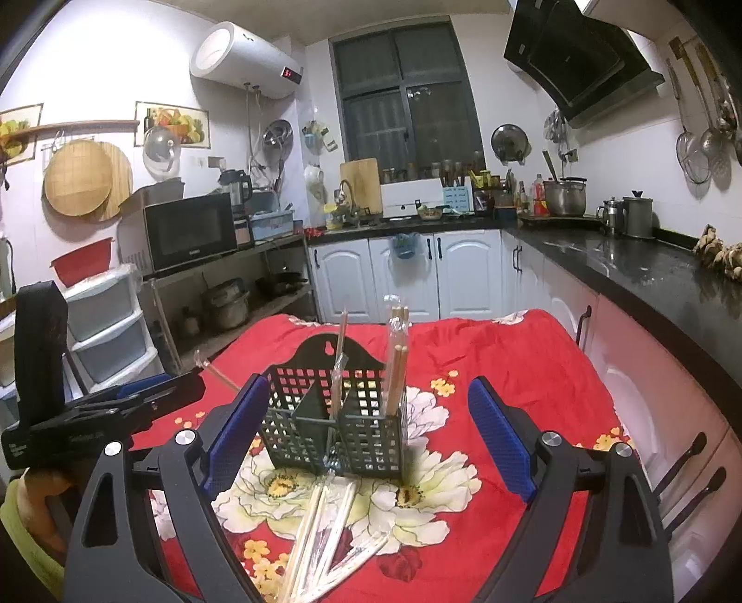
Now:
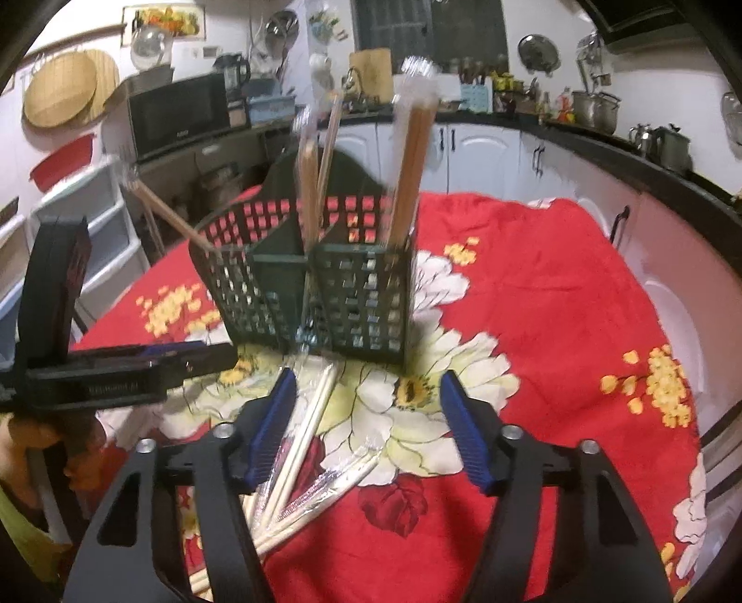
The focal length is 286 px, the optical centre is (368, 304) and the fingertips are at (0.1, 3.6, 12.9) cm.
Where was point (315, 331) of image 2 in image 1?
[337, 459]
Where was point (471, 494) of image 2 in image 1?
[451, 554]
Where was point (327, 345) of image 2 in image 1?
[348, 469]
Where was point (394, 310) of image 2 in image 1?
[392, 448]
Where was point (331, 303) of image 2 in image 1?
[350, 445]
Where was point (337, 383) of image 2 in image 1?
[356, 494]
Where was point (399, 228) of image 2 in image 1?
[392, 405]
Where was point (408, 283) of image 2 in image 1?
[400, 430]
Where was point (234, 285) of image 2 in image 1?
[279, 431]
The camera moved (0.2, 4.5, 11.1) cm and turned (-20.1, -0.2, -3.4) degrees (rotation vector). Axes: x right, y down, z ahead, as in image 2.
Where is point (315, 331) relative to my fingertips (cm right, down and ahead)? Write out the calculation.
In image 1: (337, 459)
Lens distortion: too large to triangulate
Depth ≈ 22.5 cm
Right of the camera ≈ -4.3 cm
Down from the camera ≈ 2.2 cm
From the fingertips = (right, down, depth) - fingertips = (-4.3, 2.2, 22.5) - (0.1, 3.6, 12.9) = (-4.4, -1.4, 9.6) cm
Between the fingers? no
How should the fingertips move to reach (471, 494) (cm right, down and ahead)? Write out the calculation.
In image 1: (451, 554)
Lens distortion: too large to triangulate
Depth ≈ 13.5 cm
Right of the camera ≈ 6.2 cm
Down from the camera ≈ 11.4 cm
From the fingertips = (right, down, depth) - fingertips = (6.2, 11.4, 13.5) - (0.1, 3.6, 12.9) = (6.1, 7.8, 0.6) cm
Between the fingers? no
